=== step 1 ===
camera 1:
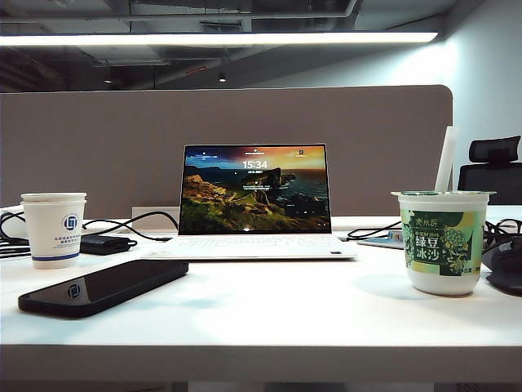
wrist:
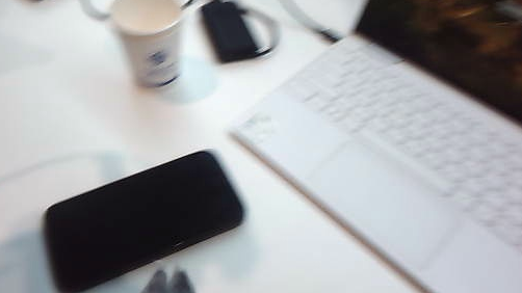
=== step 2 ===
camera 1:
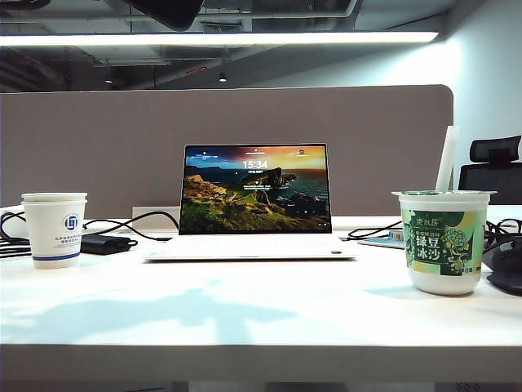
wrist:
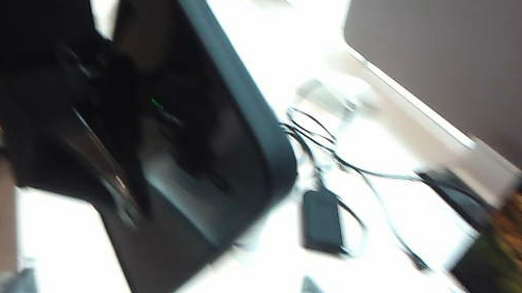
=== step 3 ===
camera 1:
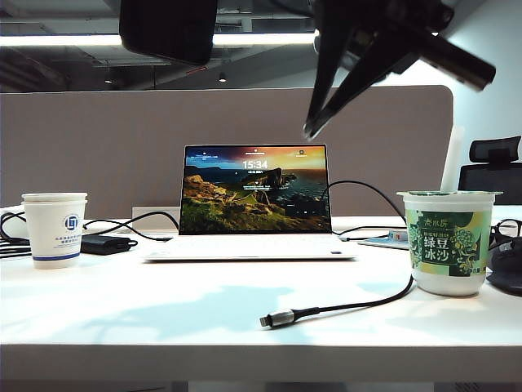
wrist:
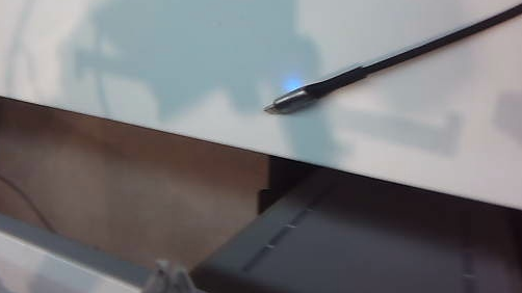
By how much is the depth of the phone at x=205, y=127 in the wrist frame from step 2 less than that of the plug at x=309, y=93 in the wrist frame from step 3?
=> 0.093 m
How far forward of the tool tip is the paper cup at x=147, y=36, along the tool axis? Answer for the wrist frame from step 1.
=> approx. 0.338 m
